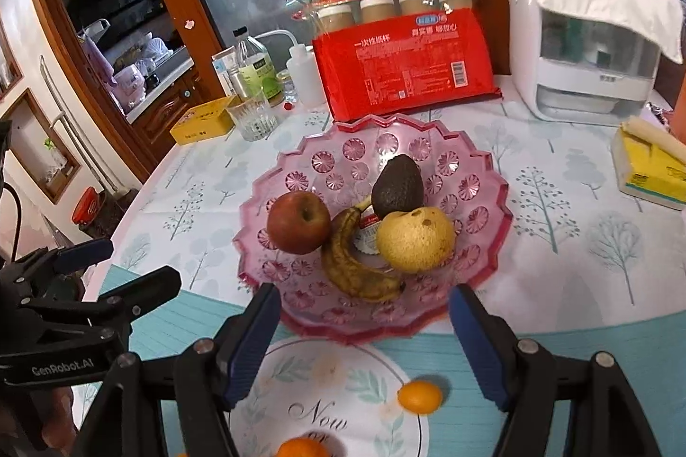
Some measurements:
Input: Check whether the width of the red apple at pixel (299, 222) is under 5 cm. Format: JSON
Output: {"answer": false}
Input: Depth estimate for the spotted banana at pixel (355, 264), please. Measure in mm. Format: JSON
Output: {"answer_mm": 263}
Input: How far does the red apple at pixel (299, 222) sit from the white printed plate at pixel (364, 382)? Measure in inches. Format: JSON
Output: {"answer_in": 6.4}
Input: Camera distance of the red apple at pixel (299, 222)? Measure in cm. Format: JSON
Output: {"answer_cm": 26.9}
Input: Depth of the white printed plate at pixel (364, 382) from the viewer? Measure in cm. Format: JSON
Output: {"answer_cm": 23.1}
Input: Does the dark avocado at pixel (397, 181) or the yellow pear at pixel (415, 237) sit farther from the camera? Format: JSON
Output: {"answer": "dark avocado"}
